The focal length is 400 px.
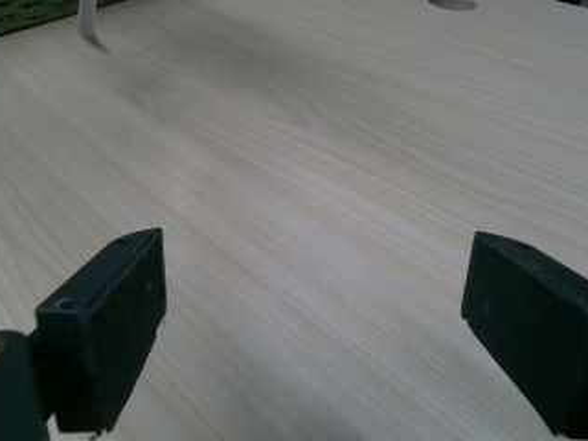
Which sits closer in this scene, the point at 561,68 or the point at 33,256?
the point at 33,256

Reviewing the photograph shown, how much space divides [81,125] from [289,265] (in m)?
0.17

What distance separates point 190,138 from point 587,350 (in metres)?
0.22

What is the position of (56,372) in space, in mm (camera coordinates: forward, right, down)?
(63, -39, 25)

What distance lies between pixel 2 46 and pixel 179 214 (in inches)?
10.15

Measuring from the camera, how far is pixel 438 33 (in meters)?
0.36

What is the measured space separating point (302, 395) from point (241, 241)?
75 mm

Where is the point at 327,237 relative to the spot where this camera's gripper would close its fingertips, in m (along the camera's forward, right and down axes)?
(0.079, 0.013, 0.002)

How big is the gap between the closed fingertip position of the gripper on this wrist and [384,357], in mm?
68

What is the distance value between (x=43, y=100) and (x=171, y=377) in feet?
0.73

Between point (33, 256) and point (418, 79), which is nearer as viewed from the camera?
point (33, 256)

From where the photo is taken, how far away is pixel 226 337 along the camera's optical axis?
0.15 metres

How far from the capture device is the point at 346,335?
0.16 m

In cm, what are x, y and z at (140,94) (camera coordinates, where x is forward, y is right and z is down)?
(27.2, -10.7, -8.8)

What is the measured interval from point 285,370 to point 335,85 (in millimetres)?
212

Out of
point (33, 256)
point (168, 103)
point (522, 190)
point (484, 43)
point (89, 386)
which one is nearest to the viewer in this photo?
point (89, 386)

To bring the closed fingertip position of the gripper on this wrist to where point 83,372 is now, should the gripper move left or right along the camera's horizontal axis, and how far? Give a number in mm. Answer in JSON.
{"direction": "left", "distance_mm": 37}

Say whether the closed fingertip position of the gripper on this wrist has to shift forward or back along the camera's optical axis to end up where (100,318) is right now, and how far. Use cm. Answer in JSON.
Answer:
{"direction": "back", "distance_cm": 4.8}

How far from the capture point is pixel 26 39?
32.5 cm

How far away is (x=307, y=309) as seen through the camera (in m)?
0.17

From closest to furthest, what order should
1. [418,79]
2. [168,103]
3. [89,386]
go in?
[89,386]
[168,103]
[418,79]

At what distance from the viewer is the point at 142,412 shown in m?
0.13

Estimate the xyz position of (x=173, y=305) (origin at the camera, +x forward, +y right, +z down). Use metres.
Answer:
(0.163, -0.050, 0.035)

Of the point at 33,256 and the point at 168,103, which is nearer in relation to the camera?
the point at 33,256

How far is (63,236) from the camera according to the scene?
0.18m

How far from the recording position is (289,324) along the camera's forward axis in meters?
0.16

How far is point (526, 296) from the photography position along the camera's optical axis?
0.258 ft
